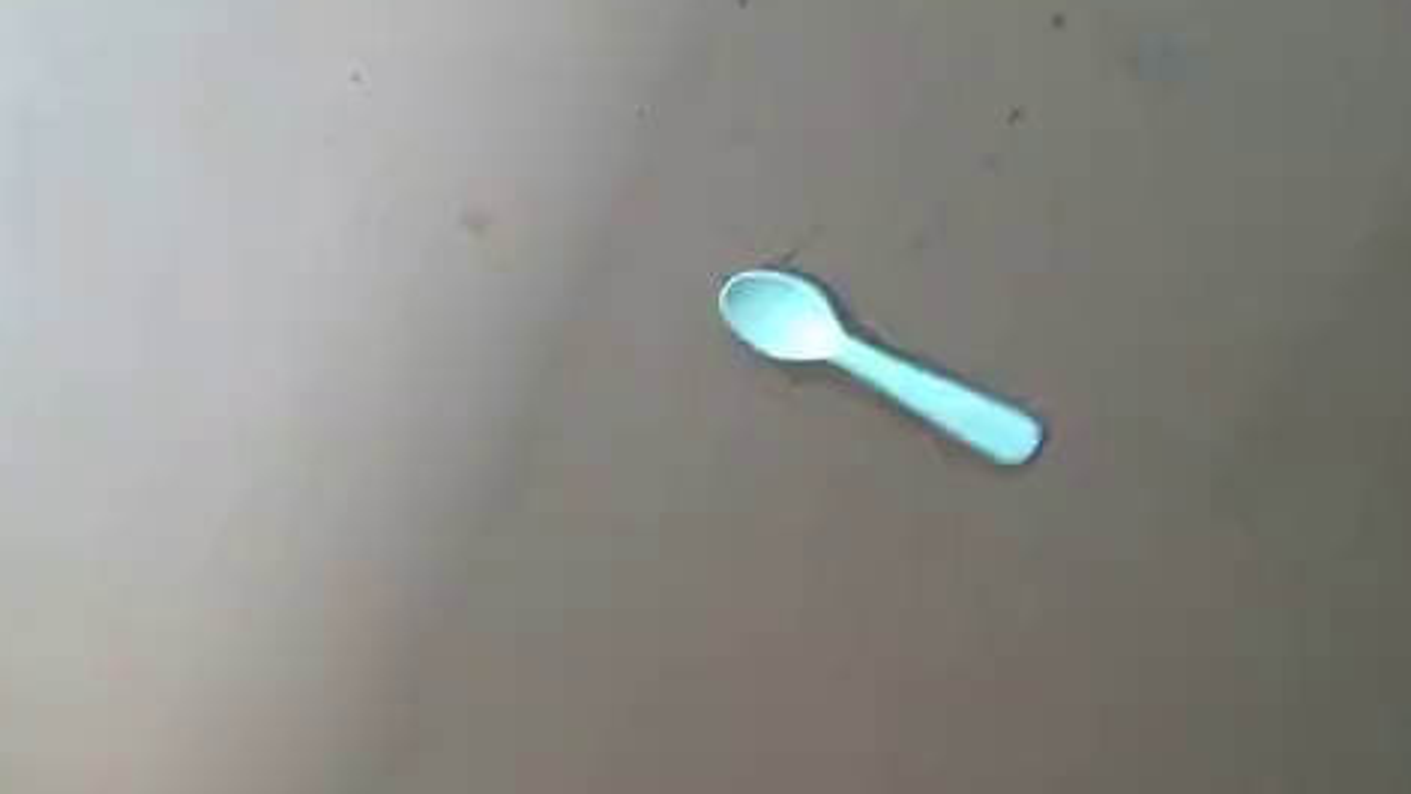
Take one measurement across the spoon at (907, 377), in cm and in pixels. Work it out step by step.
Real span: about 16.0 cm
Edge pixels: (723, 285), (1039, 443)
Apparent span = sqrt((1039 - 723)^2 + (443 - 285)^2) = 353 px
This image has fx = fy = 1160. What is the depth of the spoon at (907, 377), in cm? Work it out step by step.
Distance = focal length * real span / apparent span = 1160 * 16.0 / 353 = 52.6 cm
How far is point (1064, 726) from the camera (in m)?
0.57
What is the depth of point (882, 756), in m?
0.59
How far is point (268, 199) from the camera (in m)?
0.49
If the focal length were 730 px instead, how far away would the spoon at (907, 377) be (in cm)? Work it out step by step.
Distance = focal length * real span / apparent span = 730 * 16.0 / 353 = 33.1 cm
